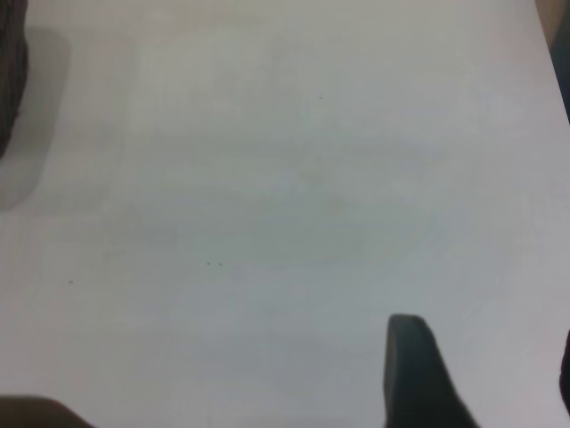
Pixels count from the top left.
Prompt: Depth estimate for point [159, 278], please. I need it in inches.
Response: 17.0

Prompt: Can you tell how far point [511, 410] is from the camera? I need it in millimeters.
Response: 401

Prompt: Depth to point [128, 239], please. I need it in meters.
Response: 0.444

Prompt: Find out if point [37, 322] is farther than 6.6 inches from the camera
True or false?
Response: True

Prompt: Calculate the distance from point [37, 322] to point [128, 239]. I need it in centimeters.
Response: 9.1

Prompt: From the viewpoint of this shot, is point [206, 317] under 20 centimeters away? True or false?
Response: False

